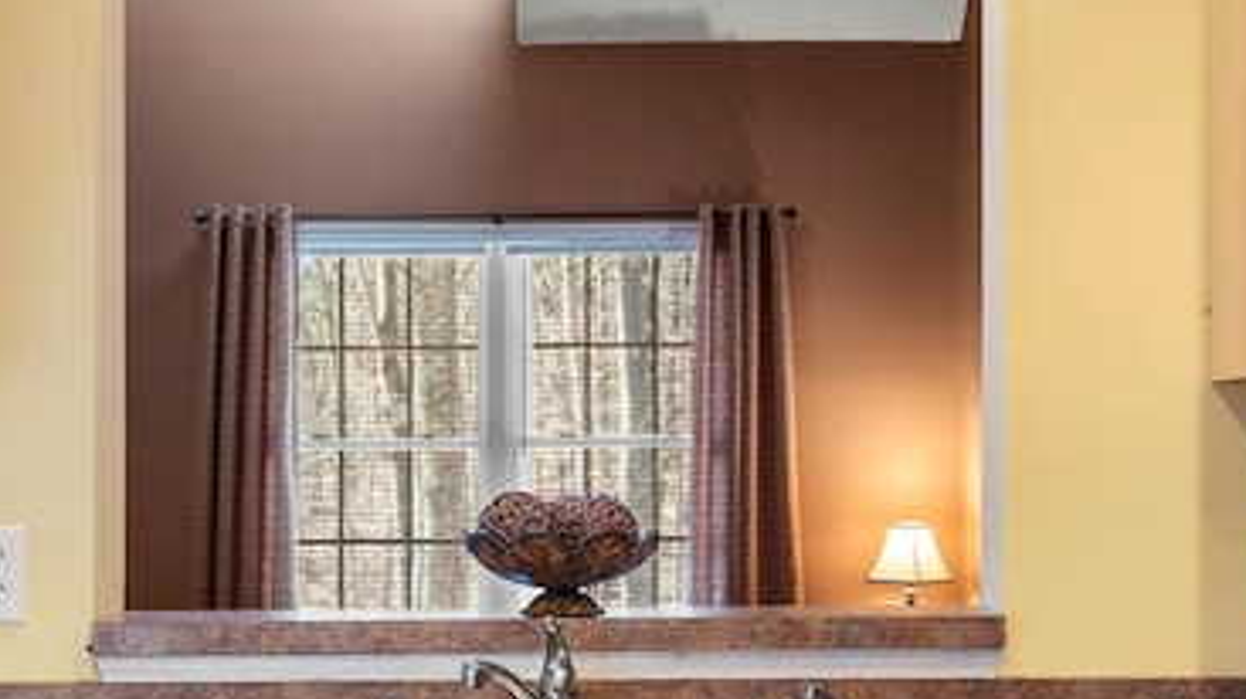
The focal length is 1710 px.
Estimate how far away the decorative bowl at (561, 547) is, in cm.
196.2
